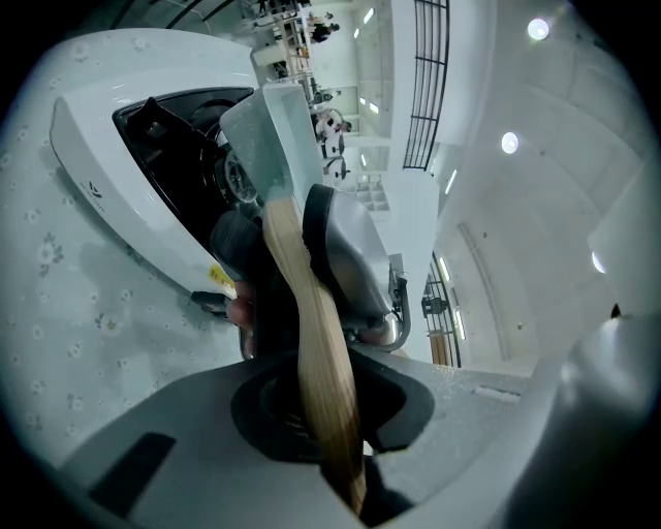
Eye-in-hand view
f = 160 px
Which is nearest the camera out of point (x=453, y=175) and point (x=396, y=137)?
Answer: Point (x=396, y=137).
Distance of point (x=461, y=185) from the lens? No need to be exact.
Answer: 3.9m from the camera.
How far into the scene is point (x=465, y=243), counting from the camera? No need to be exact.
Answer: I'd estimate 4.5m.
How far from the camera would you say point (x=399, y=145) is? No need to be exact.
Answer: 3.4m.
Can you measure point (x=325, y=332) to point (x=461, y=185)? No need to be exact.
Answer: Estimated: 6.4m.
